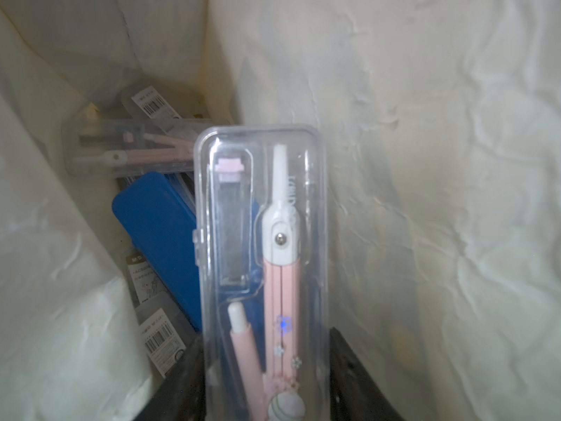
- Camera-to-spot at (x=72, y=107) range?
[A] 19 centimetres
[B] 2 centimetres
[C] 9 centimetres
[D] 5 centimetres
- A
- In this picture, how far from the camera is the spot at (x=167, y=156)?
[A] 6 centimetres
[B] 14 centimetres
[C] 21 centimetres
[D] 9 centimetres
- C
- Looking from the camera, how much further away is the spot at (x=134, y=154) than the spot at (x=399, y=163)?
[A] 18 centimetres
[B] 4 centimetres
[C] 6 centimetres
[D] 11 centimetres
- D
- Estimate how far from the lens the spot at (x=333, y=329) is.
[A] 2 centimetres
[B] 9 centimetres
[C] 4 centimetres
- B
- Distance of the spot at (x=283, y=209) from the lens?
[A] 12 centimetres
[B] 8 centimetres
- B
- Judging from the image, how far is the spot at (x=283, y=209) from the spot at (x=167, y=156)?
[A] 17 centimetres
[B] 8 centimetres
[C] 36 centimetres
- A
